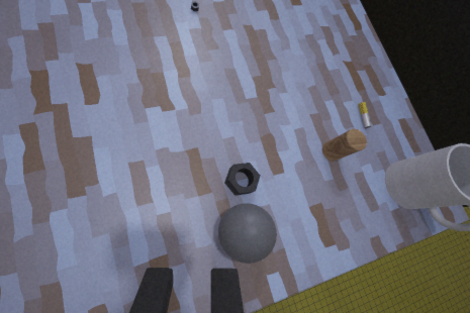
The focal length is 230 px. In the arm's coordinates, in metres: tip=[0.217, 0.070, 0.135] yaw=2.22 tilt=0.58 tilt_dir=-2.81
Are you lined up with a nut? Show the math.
Nut: pixel (248, 173)
Where the gripper would land: (176, 248)
Offset right in the image ≈ 0.091 m
Offset up in the image ≈ 0.097 m
Image right, in the arm's axes = (cos(yaw), sin(yaw)) = (cos(2.22), sin(2.22)) = (-0.605, 0.797)
Image up, in the arm's axes = (-sin(yaw), cos(yaw)) = (-0.797, -0.605)
Move = offset right * image right + offset up * image up = 0.091 * (-0.605, 0.797) + 0.097 * (-0.797, -0.605) = (-0.132, 0.014) m
Goal = tip + move = (0.217, 0.070) + (-0.132, 0.014) = (0.085, 0.084) m
Length of the move = sqrt((-0.132)^2 + 0.014^2) = 0.133 m
Lined up (within 0.02 m)? 0.133 >= 0.02, so no
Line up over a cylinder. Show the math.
Cylinder: pixel (345, 144)
Where the gripper would land: (176, 248)
Offset right in the image ≈ 0.217 m
Offset up in the image ≈ 0.134 m
Image right, in the arm's axes = (cos(yaw), sin(yaw)) = (cos(2.22), sin(2.22)) = (-0.605, 0.797)
Image up, in the arm's axes = (-sin(yaw), cos(yaw)) = (-0.797, -0.605)
Move = offset right * image right + offset up * image up = 0.217 * (-0.605, 0.797) + 0.134 * (-0.797, -0.605) = (-0.238, 0.092) m
Goal = tip + move = (0.217, 0.070) + (-0.238, 0.092) = (-0.021, 0.162) m
Length of the move = sqrt((-0.238)^2 + 0.092^2) = 0.255 m
Lined up before moving (within 0.02 m)? 0.255 >= 0.02, so no
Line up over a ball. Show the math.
Ball: pixel (247, 233)
Where the gripper would land: (176, 248)
Offset right in the image ≈ 0.067 m
Offset up in the image ≈ 0.018 m
Image right, in the arm's axes = (cos(yaw), sin(yaw)) = (cos(2.22), sin(2.22)) = (-0.605, 0.797)
Image up, in the arm's axes = (-sin(yaw), cos(yaw)) = (-0.797, -0.605)
Move = offset right * image right + offset up * image up = 0.067 * (-0.605, 0.797) + 0.018 * (-0.797, -0.605) = (-0.055, 0.043) m
Goal = tip + move = (0.217, 0.070) + (-0.055, 0.043) = (0.162, 0.113) m
Length of the move = sqrt((-0.055)^2 + 0.043^2) = 0.070 m
Lined up before moving (within 0.02 m)? 0.070 >= 0.02, so no
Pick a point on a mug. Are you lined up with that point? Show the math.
Mug: pixel (433, 182)
Where the gripper would land: (176, 248)
Offset right in the image ≈ 0.323 m
Offset up in the image ≈ 0.084 m
Image right, in the arm's axes = (cos(yaw), sin(yaw)) = (cos(2.22), sin(2.22)) = (-0.605, 0.797)
Image up, in the arm's axes = (-sin(yaw), cos(yaw)) = (-0.797, -0.605)
Move = offset right * image right + offset up * image up = 0.323 * (-0.605, 0.797) + 0.084 * (-0.797, -0.605) = (-0.262, 0.207) m
Goal = tip + move = (0.217, 0.070) + (-0.262, 0.207) = (-0.045, 0.277) m
Length of the move = sqrt((-0.262)^2 + 0.207^2) = 0.334 m
Lined up (within 0.02 m)? 0.334 >= 0.02, so no
